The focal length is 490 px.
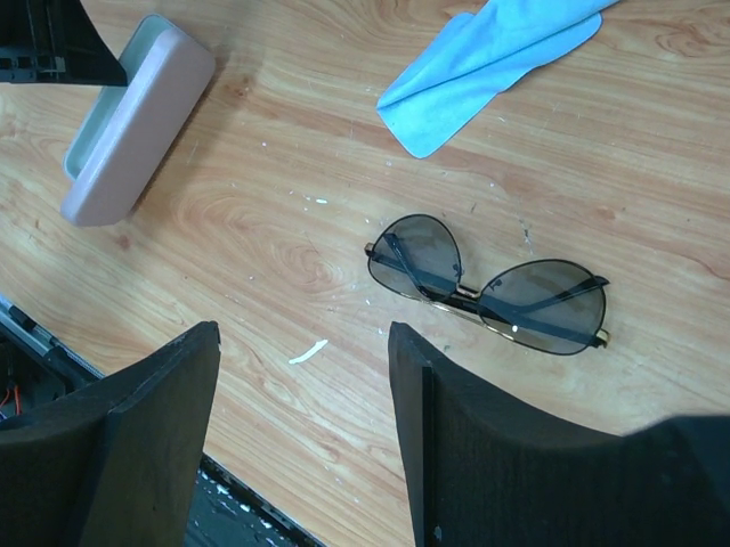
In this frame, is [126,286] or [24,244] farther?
[24,244]

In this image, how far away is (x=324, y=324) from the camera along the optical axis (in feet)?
1.109

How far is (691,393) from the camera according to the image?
25.9 centimetres

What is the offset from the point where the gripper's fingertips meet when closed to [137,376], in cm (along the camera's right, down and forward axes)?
(-2.7, 0.2, -5.3)

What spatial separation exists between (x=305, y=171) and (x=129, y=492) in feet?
0.979

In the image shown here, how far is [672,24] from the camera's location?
0.905 feet

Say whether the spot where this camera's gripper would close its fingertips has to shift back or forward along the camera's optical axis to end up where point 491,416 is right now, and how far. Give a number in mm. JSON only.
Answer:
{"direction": "back", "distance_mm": 68}

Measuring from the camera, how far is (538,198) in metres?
0.293

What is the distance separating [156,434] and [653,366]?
0.258 m

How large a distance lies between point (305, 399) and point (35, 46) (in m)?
0.297

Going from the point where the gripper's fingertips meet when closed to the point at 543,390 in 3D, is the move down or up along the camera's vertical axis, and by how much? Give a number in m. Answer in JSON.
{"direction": "down", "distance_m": 0.047}

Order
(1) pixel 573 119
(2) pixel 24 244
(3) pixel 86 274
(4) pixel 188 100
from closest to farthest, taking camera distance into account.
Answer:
(1) pixel 573 119, (4) pixel 188 100, (3) pixel 86 274, (2) pixel 24 244

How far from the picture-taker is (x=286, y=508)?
0.336 m

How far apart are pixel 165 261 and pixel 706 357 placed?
368 mm

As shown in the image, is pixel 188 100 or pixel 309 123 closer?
pixel 309 123

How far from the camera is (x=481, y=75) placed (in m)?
0.306

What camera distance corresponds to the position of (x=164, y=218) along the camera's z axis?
403 mm

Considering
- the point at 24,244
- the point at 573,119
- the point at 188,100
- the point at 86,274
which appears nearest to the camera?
the point at 573,119

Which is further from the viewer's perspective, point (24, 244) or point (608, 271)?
point (24, 244)

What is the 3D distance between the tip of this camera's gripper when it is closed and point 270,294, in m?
0.214

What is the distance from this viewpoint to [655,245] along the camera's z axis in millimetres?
270

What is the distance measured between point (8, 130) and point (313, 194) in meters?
0.396

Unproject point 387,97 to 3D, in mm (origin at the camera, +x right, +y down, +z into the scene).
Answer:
(14, -116, 324)

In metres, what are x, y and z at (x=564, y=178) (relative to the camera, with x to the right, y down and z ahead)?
(0.113, -0.054, 0.289)

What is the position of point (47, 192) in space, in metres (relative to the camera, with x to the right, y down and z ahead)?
(-0.322, -0.083, 0.467)

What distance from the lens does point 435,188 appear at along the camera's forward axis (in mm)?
317

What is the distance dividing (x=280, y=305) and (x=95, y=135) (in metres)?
0.225
